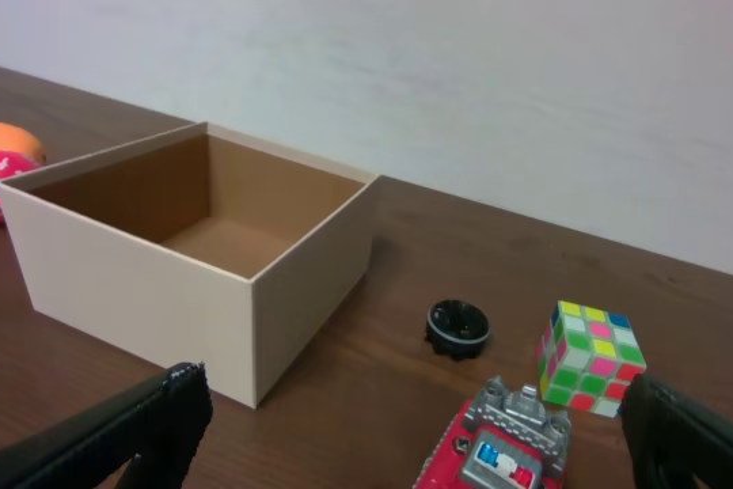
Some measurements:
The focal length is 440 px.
Switching sharp focus from the red toy vehicle to the red ball, should the focus distance move nearer or farther?
Answer:
farther
If I poke the left side of the red ball, as seen in the image, does it move closer to the red toy vehicle?
Answer:
yes
If the red ball must leave the photo by the nearest side, which way does it travel, right or left?
Answer:
left
If a second camera were placed far out along the first camera's view direction, facing back at it, which object would it see as closer, the red toy vehicle or the red ball?
Answer:
the red ball
